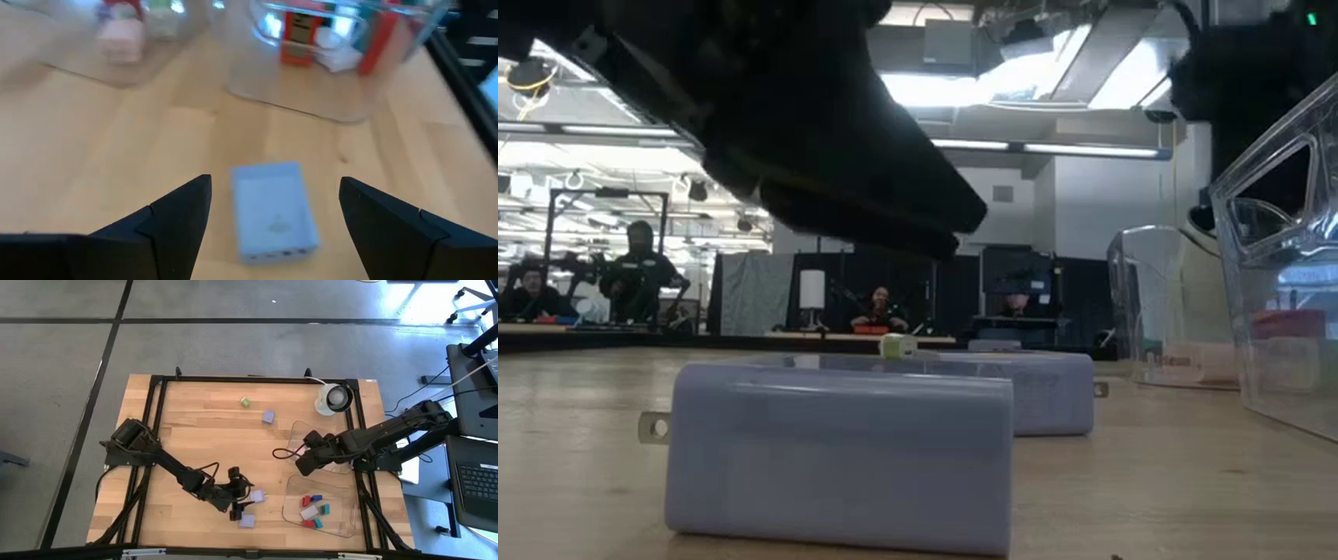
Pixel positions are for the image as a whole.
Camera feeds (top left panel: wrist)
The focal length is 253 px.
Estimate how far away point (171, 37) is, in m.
0.313
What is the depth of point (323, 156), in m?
0.209
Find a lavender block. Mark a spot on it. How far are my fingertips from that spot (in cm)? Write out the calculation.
Where the fingertips would meet: pixel (274, 186), depth ≈ 11.0 cm
Lavender block: pixel (274, 214), depth ≈ 14.9 cm
Forward = object depth − fingertip depth = 14.9 − 11.0 = 3.9 cm
Right of the fingertips ≈ 0.3 cm
Down from the fingertips ≈ 2.3 cm
Distance = √(forward² + right² + down²) = √(3.9² + 0.3² + 2.3²) = 4.5 cm
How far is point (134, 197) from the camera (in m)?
0.184
